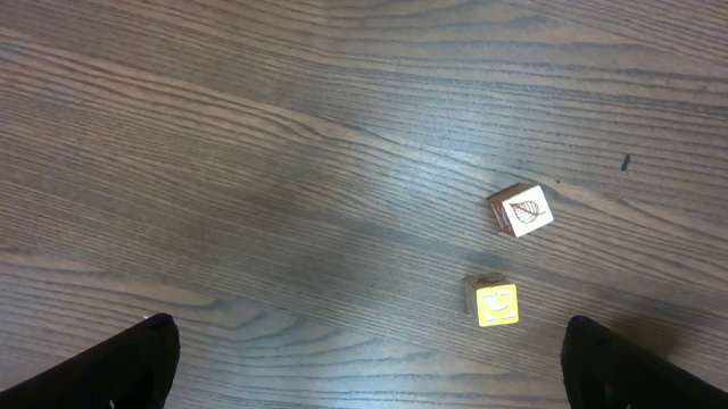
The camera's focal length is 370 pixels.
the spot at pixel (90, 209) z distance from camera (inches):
11.5
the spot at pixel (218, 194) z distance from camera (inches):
11.6
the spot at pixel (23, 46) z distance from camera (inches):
11.1
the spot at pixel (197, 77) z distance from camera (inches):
11.3
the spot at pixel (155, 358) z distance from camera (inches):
3.1
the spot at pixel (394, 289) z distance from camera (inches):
11.9
